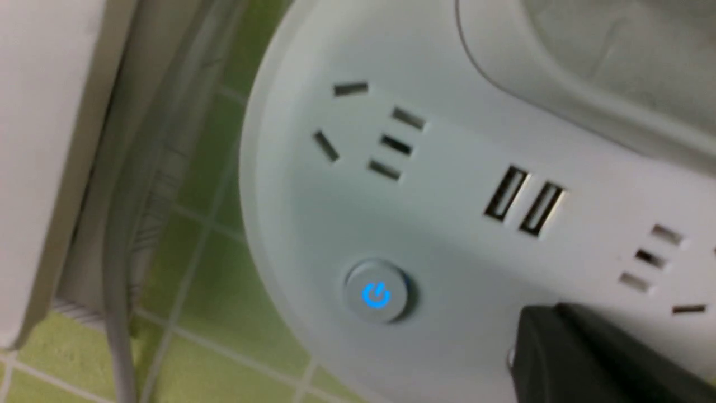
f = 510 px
* **camera depth of the blue-lit power button at column 376, row 289:** 12cm
